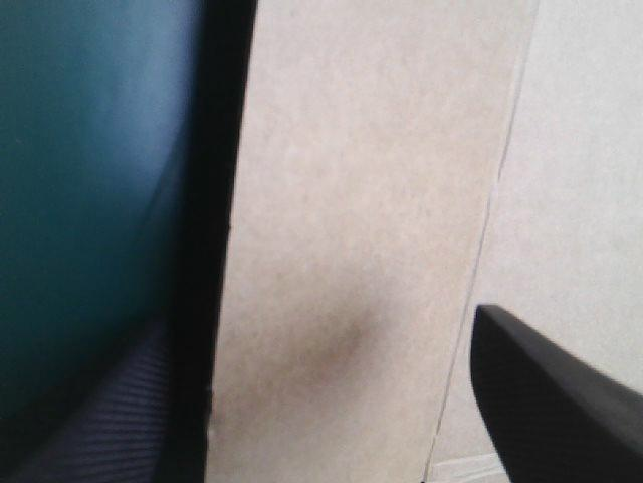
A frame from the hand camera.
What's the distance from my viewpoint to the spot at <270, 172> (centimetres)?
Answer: 11.5cm
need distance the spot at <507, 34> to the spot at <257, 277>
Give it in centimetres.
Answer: 10.4cm
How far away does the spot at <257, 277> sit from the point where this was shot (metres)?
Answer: 0.118m
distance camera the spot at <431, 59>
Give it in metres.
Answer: 0.135m
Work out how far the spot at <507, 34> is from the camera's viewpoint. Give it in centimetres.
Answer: 15.0cm
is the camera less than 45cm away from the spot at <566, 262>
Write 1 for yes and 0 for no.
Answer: 1
